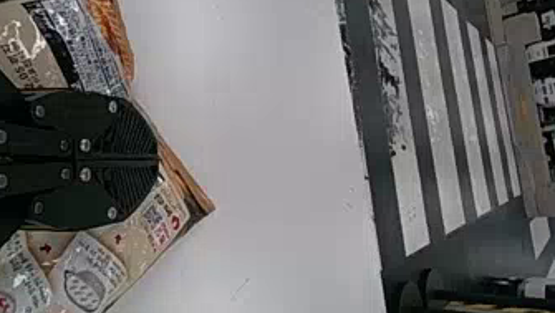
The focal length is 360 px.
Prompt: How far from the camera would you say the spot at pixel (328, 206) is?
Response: 15.1 in.

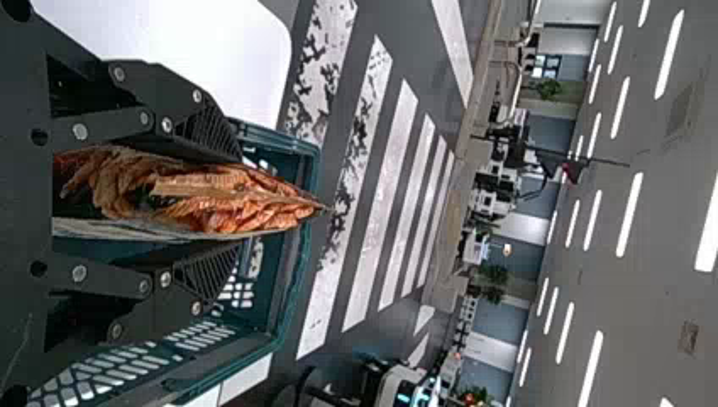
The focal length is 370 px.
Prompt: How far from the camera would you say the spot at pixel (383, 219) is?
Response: 136.7 in.

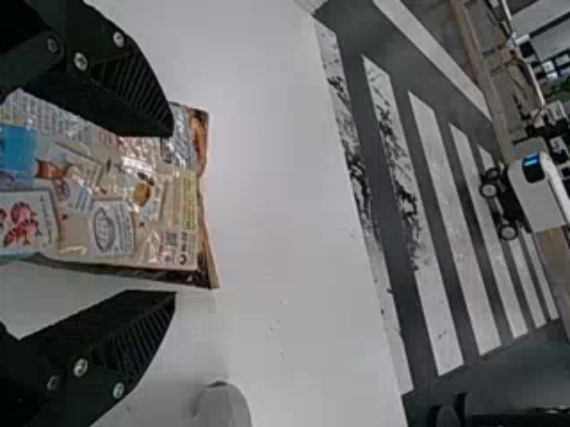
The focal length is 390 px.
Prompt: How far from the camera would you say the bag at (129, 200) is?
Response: 11.1 in.

